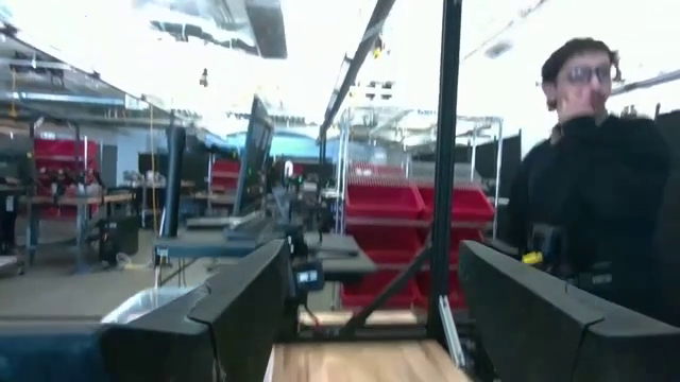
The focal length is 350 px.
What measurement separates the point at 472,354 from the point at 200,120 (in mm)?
4982

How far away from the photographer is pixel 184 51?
15.431ft

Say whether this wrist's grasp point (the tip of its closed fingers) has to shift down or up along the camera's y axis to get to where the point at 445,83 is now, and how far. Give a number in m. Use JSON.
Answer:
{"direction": "up", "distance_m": 0.272}

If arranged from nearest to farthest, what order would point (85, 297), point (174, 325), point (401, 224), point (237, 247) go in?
point (174, 325), point (237, 247), point (401, 224), point (85, 297)

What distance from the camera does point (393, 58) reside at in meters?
4.34

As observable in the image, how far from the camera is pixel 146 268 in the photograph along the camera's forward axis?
4.04 m

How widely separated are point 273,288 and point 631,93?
495.7 cm

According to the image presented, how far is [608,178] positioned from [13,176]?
574.1 centimetres

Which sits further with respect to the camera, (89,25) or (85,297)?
(89,25)

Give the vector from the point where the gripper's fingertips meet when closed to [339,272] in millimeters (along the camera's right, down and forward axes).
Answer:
(-25, 292, 1268)

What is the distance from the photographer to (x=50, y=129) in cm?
460.9

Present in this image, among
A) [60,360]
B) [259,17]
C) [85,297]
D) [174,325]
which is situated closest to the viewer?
[60,360]

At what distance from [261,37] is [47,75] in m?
3.14

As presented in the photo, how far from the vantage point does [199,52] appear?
4.73 metres

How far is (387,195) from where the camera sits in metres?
2.92

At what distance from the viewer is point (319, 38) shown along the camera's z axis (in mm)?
4302

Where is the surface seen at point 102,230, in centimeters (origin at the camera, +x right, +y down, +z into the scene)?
(-308.4, 46.7, 436.7)

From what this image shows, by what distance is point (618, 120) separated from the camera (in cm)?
77.6

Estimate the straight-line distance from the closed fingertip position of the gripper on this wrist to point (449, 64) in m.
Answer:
0.77

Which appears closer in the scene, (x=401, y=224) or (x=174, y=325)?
(x=174, y=325)

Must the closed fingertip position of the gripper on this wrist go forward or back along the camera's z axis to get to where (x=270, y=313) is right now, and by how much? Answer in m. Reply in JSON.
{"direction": "back", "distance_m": 0.022}

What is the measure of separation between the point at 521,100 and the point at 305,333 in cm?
405.9

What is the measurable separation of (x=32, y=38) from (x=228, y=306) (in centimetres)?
554.8

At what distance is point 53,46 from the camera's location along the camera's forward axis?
13.422 ft

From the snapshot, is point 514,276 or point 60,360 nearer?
point 60,360

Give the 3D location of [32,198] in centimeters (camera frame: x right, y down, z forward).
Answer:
(-383.9, 5.6, 420.2)

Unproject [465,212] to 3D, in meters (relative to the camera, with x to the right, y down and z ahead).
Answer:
(1.021, 0.153, 2.858)
